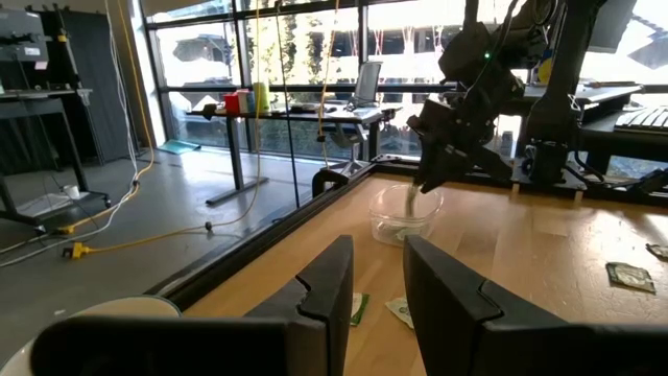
Input: Estimate the camera's range to the point at (463,45).
Output: 0.44 m
Input: which one is more distant the point at (190,259) or the point at (175,75)
Output: The point at (175,75)
Input: Which is nearest the camera out of the point at (567,54) and the point at (156,63)?
Output: The point at (567,54)
Input: Which is further off, the point at (241,23) or the point at (447,201)?
Output: The point at (241,23)
